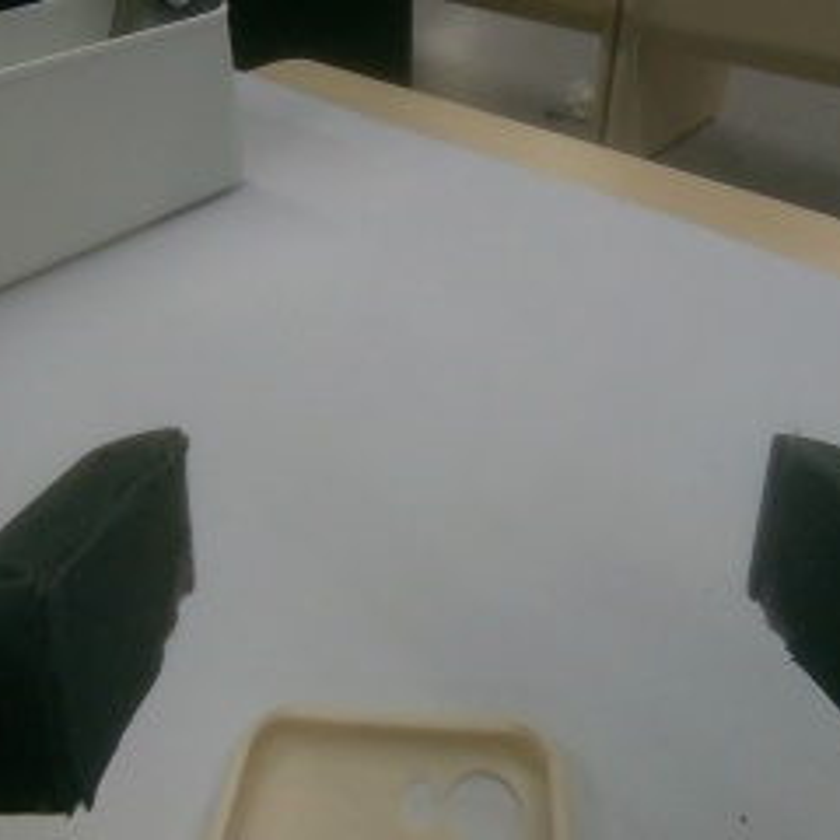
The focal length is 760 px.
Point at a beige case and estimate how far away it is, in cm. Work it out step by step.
Pixel: (344, 775)
Edges: (232, 775), (561, 775)
Apparent size = 561 - 232 = 329 px
Actual size ≈ 8.2 cm
Depth = focal length × actual size / apparent size = 760 × 8.2 / 329 = 18.9 cm
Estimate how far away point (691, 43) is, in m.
1.64
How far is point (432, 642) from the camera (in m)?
0.22
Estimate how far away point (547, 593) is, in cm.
23.0
